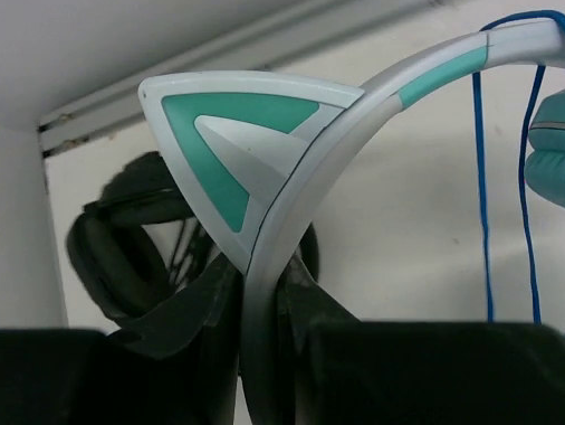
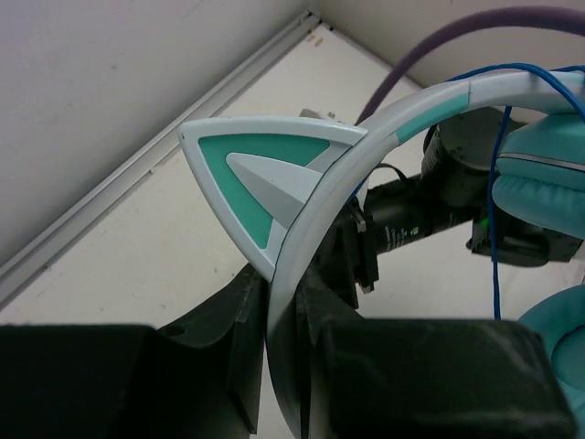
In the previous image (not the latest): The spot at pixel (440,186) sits 12.1 inches from the camera.
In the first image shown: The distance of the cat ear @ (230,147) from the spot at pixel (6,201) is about 19.5 inches.
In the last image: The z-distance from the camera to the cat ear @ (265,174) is 4.1 inches.
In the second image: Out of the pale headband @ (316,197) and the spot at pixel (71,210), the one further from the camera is the spot at pixel (71,210).
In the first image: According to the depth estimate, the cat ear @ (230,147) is 4.2 inches from the camera.
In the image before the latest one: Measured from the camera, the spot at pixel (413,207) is 12.4 inches away.
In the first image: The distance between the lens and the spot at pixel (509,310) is 11.4 inches.
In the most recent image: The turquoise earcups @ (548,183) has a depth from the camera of 4.8 inches.
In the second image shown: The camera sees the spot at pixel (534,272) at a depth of 24.6 inches.
